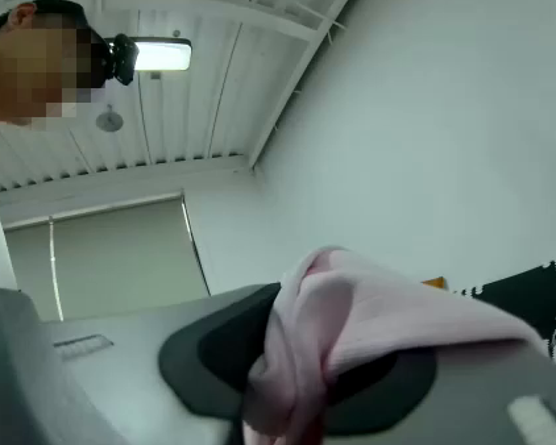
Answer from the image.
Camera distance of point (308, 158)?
211.8 centimeters
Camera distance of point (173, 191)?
270.0 centimeters
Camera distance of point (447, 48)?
67.2 centimeters
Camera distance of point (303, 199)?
235.0 centimeters
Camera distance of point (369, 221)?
161.7 centimeters
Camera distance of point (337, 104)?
158.5 centimeters
